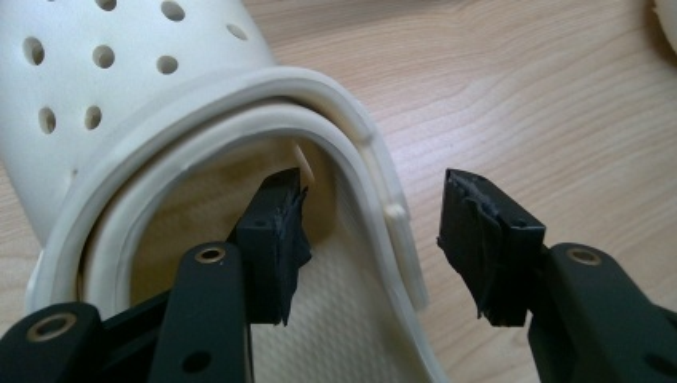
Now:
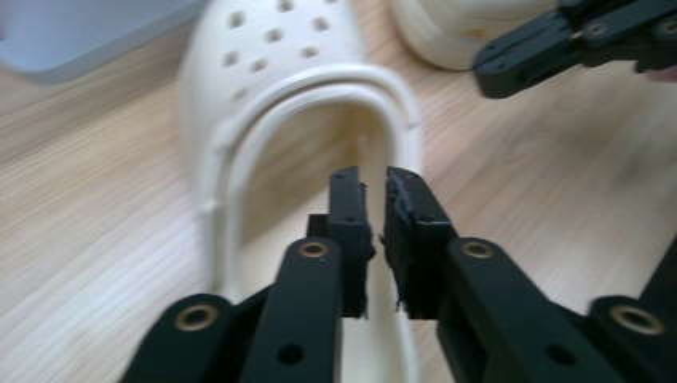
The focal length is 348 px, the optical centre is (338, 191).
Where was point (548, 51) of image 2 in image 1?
moved
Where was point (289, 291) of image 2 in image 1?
on the gripper
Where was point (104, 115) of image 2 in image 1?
[345, 28]
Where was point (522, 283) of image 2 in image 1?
on the gripper
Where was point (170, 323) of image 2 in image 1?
on the gripper
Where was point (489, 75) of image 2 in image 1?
moved
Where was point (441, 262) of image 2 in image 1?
on the gripper
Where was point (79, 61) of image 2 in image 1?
out of view
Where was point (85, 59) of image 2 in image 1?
out of view
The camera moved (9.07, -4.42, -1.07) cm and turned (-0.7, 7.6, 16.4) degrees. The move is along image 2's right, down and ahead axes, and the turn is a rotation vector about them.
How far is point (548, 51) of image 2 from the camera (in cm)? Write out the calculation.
In image 1: it moved, so can't triangulate
Estimated depth ~ 14.9 cm
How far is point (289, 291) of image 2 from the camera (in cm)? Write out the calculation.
In image 1: it moves with the camera, so can't triangulate
Estimated depth ~ 6.2 cm
